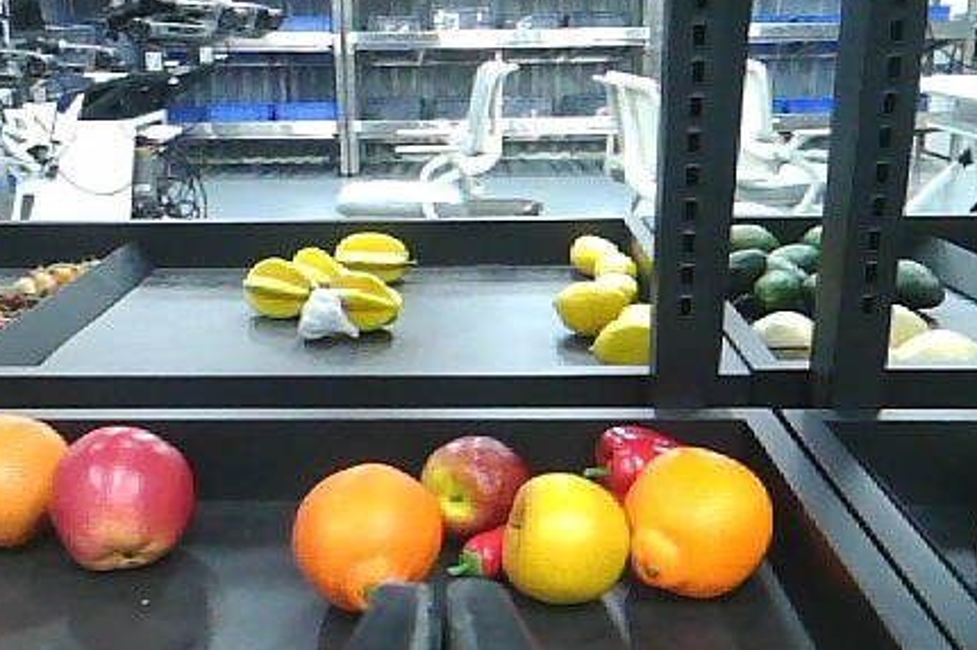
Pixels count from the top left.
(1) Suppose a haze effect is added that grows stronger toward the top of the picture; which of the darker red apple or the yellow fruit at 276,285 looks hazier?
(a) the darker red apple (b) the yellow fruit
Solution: b
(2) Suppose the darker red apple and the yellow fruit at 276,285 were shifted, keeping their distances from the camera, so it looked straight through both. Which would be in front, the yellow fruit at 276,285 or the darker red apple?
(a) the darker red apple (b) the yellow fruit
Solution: a
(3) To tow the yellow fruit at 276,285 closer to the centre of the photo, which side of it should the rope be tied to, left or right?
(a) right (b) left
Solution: a
